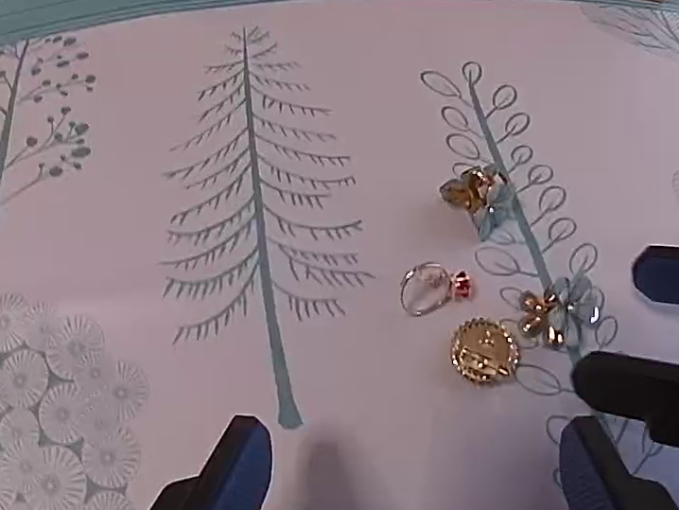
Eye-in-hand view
Determine the physical width of the gold round pendant located at 483,354.
A) 15 cm
B) 4 cm
C) 8 cm
D) 2 cm
Answer: D)
How far does the red stone located at 432,288 lie from the point of view of this shot?
A) 17 cm
B) 12 cm
Answer: A)
From where this photo was taken, how far away is the gold round pendant located at 483,354?
A) 5 cm
B) 16 cm
C) 9 cm
D) 27 cm
Answer: B)
